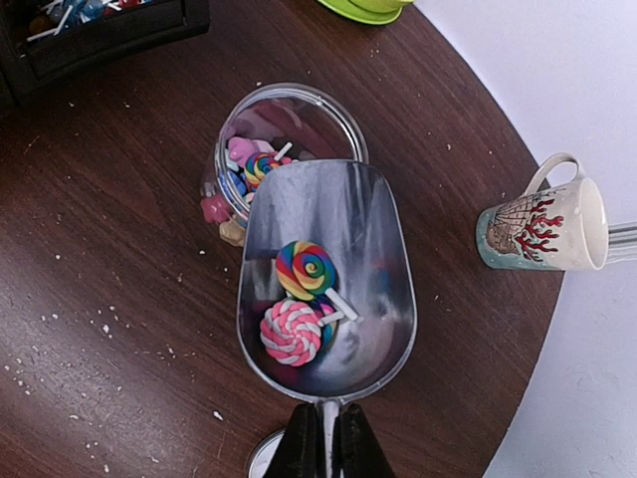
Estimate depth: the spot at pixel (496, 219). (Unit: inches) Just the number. 13.5
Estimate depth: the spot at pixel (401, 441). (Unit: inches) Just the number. 11.5
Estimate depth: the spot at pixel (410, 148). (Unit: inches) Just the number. 13.3
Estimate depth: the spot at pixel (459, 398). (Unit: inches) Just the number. 13.1
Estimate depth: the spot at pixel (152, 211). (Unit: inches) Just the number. 8.8
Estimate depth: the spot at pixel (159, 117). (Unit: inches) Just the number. 9.1
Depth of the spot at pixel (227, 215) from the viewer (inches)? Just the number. 8.8
